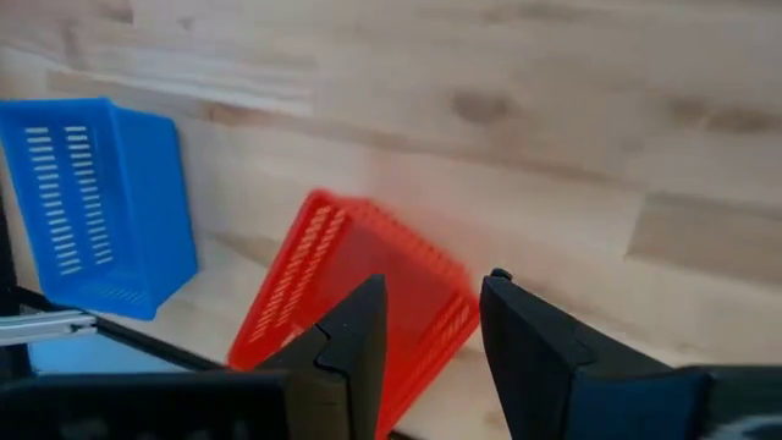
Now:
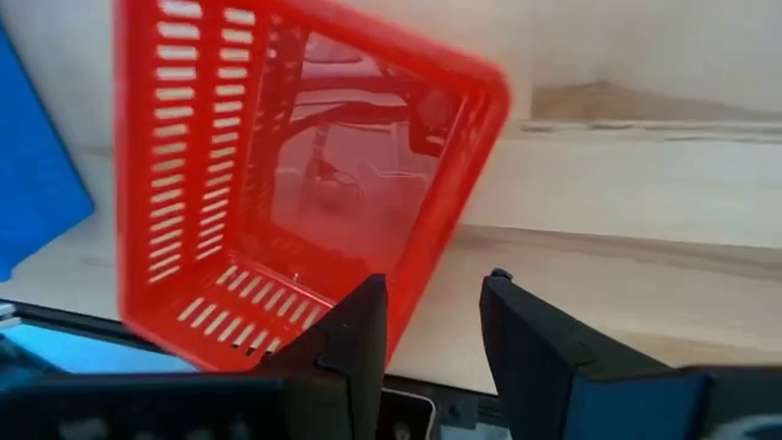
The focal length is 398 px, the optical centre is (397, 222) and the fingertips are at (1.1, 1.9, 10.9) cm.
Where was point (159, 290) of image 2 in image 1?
[253, 348]
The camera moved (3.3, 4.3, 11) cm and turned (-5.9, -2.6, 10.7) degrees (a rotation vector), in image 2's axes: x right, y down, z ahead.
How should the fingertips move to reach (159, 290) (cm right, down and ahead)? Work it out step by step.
Same point in image 1: (253, 348)
Lens distortion: small
Corrected for the turn = (253, 348) rotated by (5.9, 2.6, -10.7) degrees = (298, 325)
Disparity in x = 298 - 159 = 139 px
Pixels from centre = 298 - 397 = -99 px
Depth = (focal length * move right - pixels from centre * move ahead) / disparity = (398 * 3.3 - (-99) * 11) / 139 = (1313.4 - (-1089)) / 139 = 2402.4 / 139 = 17.3 cm
Right of the camera ~ -10.5 cm
Down from the camera ~ 3.0 cm
Offset = (right, down, depth) - fingertips = (-10.5, 3.0, 17.3) - (1.1, 1.9, 10.9) = (-11.6, 1.1, 6.4) cm
Is that point where the fingertips would close? no
